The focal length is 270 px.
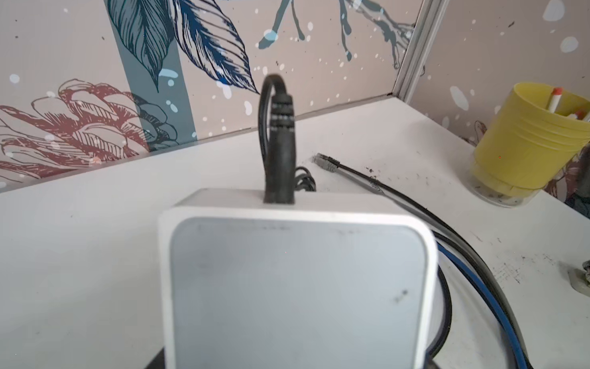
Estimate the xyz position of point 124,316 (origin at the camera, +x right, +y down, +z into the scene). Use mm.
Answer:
(-176, 127, 270)

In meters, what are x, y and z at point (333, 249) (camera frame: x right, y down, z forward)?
(0.009, 0.015, 0.066)

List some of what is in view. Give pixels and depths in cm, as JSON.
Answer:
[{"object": "black plug", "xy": [279, 150], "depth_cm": 7.1}]

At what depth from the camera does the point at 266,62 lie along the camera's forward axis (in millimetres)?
527

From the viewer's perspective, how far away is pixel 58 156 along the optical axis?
41.4 centimetres

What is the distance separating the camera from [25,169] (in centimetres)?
39.9

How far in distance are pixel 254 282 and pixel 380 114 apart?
63.8 centimetres

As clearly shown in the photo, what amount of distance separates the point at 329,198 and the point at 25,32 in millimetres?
463

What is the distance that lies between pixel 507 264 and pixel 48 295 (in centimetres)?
56.1

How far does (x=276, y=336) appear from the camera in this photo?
68mm

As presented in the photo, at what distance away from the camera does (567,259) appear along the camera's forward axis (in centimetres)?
39.2

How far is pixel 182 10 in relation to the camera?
0.406 metres

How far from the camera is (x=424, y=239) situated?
0.067 m

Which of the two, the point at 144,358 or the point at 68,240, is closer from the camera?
the point at 144,358

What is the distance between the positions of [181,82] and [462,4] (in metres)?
0.609

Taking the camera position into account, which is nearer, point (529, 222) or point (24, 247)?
point (24, 247)

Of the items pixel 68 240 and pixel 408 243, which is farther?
pixel 68 240

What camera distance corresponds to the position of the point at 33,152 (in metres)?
0.394
